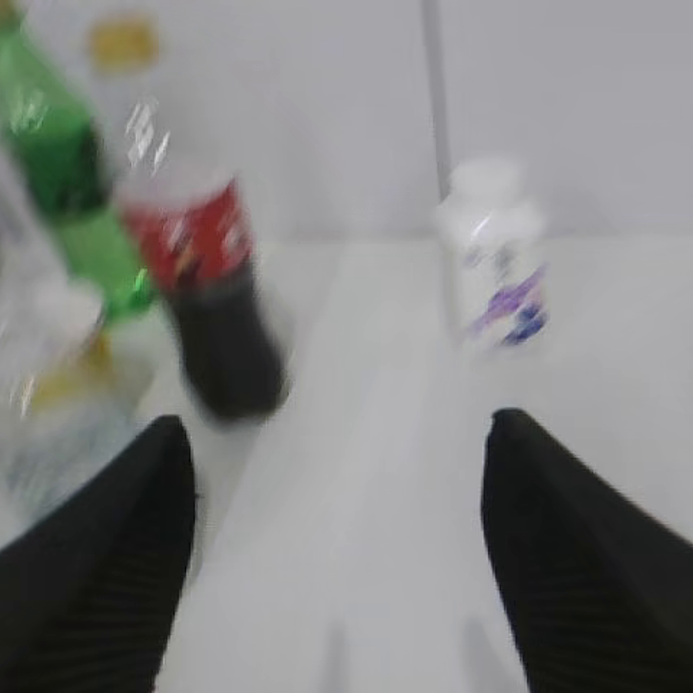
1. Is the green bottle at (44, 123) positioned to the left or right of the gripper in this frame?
Left
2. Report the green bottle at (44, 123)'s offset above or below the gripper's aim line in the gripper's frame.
Up: 0.3 cm
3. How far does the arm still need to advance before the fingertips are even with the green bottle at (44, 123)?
Approx. 34.5 cm
